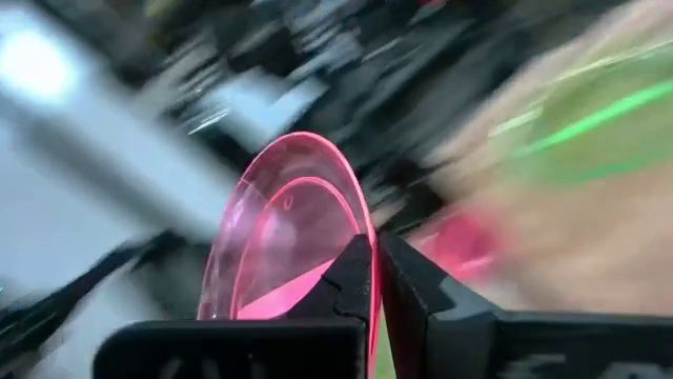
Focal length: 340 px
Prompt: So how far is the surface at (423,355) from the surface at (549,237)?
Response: Roughly 0.195 meters.

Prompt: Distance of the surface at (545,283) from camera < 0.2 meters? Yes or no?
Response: no

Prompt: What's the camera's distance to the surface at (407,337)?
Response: Close to 0.073 meters.

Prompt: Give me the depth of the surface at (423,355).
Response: I'd estimate 0.063 meters.

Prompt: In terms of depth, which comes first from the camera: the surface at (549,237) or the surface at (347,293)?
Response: The surface at (347,293) is closer.

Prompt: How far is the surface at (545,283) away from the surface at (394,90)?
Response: It comes to 0.633 meters.

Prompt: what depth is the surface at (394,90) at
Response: Approximately 0.892 meters.

